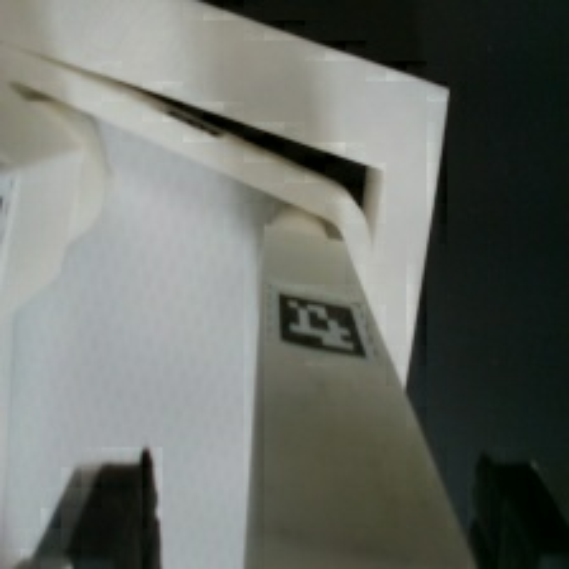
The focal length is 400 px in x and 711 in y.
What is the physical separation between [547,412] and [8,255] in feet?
0.724

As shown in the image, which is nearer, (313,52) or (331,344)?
(331,344)

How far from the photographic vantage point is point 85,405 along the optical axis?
188 millimetres

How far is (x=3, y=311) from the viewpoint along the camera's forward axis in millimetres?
122

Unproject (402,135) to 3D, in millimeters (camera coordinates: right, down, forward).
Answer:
(41, -29, 146)

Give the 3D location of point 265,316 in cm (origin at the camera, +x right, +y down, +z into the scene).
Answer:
(-0.6, 0.5, 10.0)

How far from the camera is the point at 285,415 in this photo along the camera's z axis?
0.073m

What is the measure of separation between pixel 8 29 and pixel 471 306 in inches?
7.65

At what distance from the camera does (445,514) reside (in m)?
0.061

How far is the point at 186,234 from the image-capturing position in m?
0.178

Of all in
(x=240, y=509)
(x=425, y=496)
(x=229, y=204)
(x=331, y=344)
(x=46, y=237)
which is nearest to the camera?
(x=425, y=496)

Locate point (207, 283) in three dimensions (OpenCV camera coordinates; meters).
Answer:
(-0.037, 0.001, 0.181)

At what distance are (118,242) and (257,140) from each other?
0.221ft

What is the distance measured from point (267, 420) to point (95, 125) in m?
0.132

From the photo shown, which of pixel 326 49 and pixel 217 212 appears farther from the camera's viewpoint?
pixel 217 212

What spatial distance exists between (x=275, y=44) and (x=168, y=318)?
0.087 metres

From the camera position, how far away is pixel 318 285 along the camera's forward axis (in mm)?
118

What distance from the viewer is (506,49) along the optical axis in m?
0.168

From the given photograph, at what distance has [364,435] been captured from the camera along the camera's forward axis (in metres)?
0.072

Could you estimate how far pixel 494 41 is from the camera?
16.8 centimetres

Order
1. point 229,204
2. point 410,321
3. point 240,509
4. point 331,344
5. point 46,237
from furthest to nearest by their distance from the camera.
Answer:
1. point 240,509
2. point 229,204
3. point 410,321
4. point 46,237
5. point 331,344

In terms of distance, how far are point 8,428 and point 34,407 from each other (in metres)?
0.014

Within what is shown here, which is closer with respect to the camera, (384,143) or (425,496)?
(425,496)
